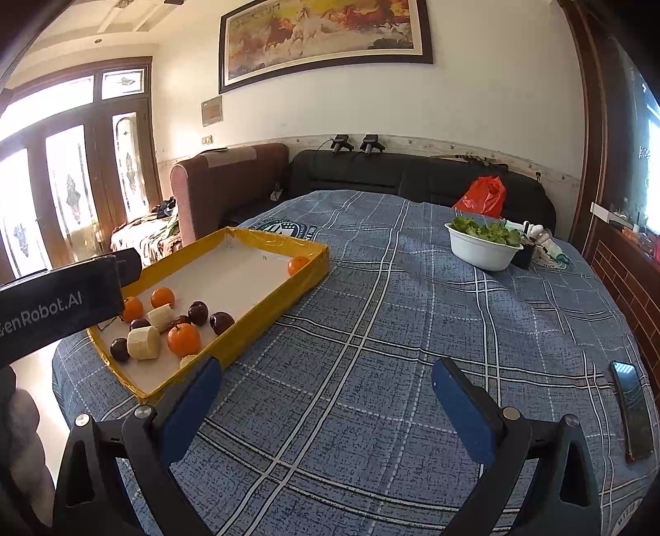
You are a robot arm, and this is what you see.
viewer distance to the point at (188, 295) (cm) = 33.2
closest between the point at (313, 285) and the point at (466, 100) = point at (313, 285)
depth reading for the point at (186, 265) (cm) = 39.5
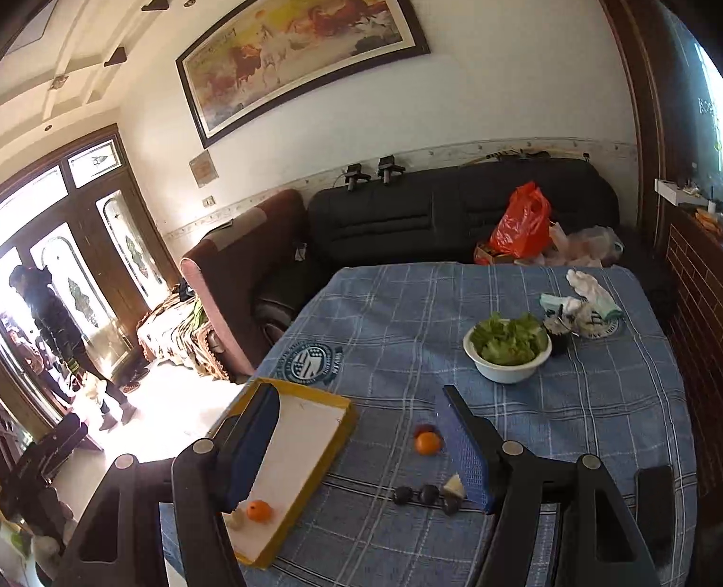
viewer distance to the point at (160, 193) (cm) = 247.9
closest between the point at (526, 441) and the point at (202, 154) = point at (526, 441)
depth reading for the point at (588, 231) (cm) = 101.8
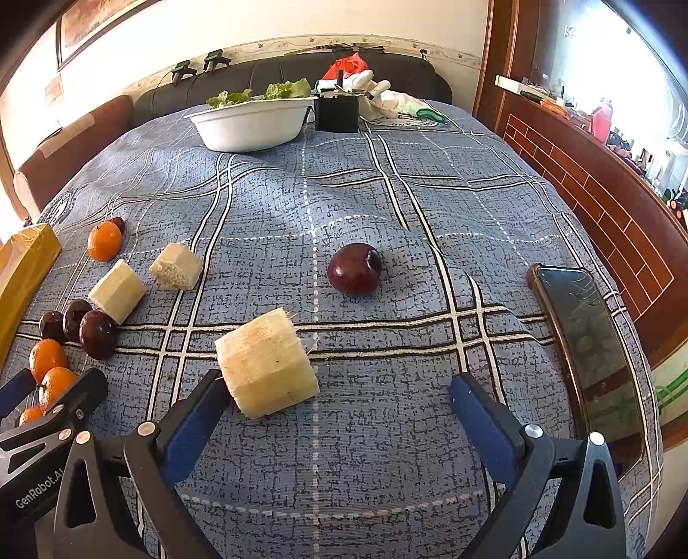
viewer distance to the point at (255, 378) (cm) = 8.3
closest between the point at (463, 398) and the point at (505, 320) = point at (463, 398)
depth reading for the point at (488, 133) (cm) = 30.9
